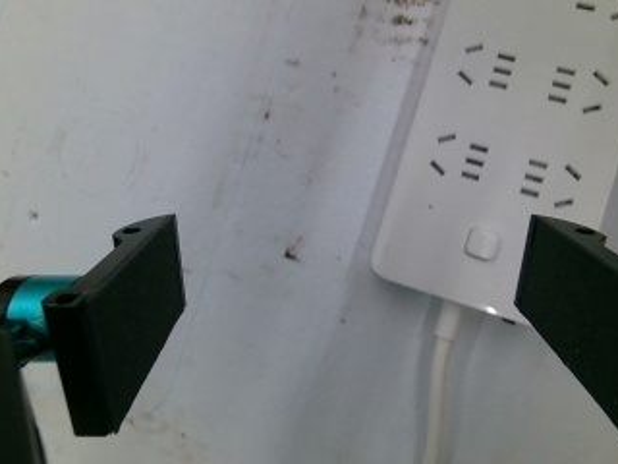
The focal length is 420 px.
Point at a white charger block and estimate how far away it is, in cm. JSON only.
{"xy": [512, 149], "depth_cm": 18.0}
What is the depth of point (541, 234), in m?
0.097
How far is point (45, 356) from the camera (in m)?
0.075
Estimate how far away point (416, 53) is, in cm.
21.7
